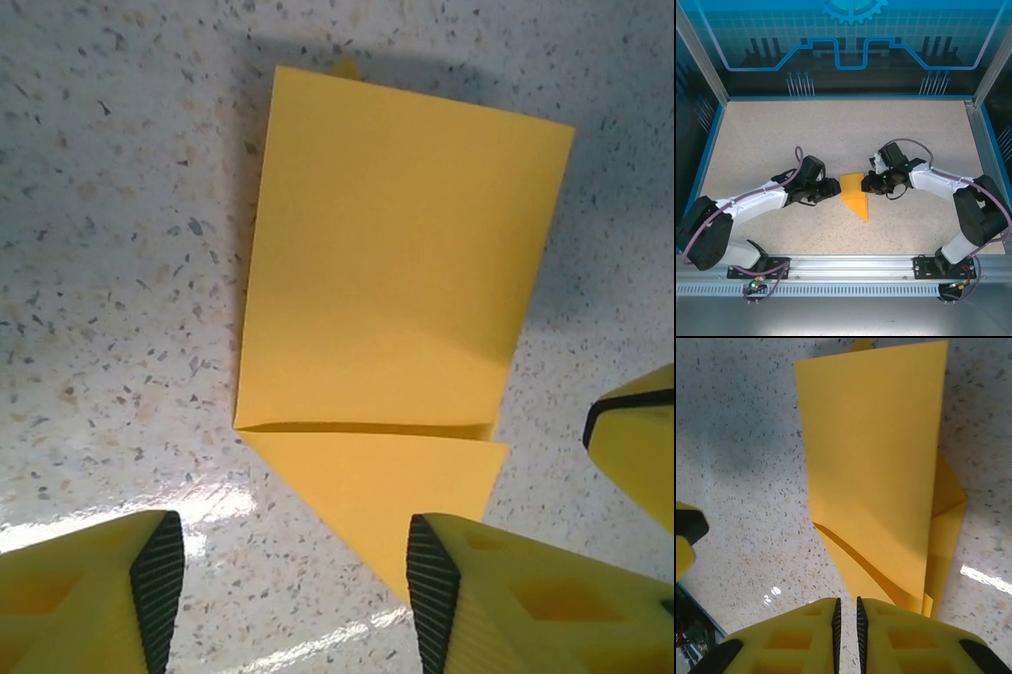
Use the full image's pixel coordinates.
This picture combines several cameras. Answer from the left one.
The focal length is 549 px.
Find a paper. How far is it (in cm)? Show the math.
Location: (393, 267)
Edge pixels: (334, 527), (426, 96)
Apparent size = √((426 − 334)² + (527 − 96)²) = 441 px
True size ≈ 13.5 cm
Distance from the camera = focal length × true size ÷ apparent size = 549 × 13.5 ÷ 441 = 16.8 cm
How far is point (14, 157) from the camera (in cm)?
11.6
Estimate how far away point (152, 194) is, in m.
0.134
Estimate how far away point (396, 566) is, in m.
0.201
